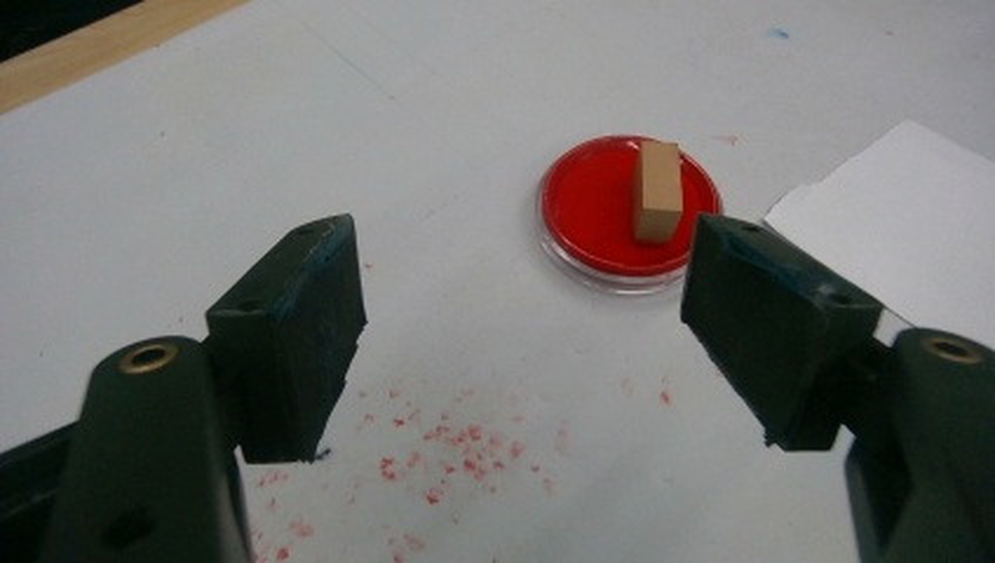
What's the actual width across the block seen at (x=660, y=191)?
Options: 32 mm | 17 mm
17 mm
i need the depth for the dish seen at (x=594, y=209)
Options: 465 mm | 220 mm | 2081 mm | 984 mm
220 mm
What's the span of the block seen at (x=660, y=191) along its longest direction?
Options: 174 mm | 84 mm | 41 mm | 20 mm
41 mm
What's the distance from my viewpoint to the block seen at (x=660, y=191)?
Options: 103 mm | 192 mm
192 mm
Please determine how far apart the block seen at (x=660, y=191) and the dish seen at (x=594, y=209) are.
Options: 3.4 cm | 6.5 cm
3.4 cm
